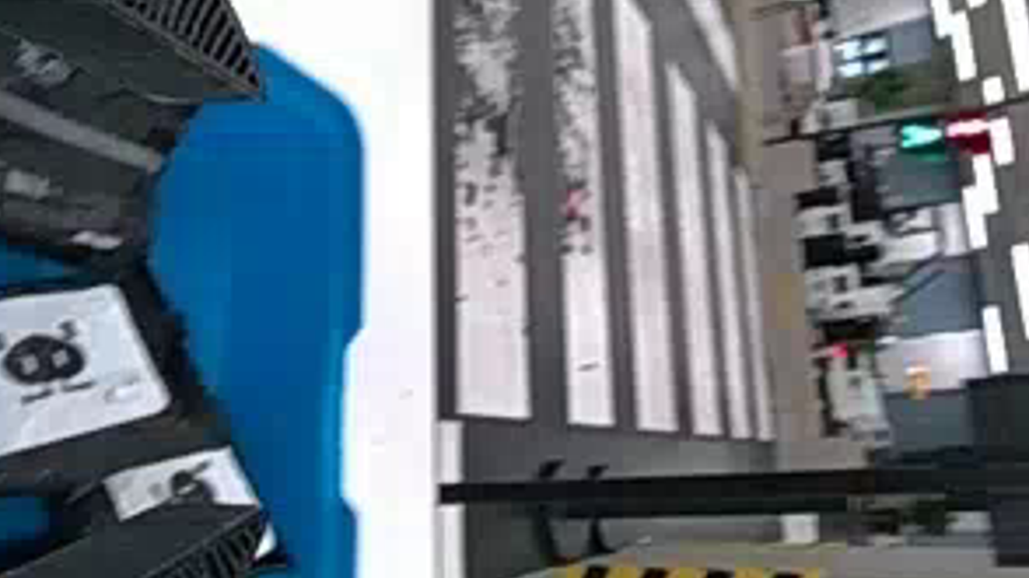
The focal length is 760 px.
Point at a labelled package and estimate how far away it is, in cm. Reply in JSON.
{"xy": [54, 397], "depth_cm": 25.5}
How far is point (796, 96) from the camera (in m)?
6.784
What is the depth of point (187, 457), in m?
0.313
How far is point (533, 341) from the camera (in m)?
2.459
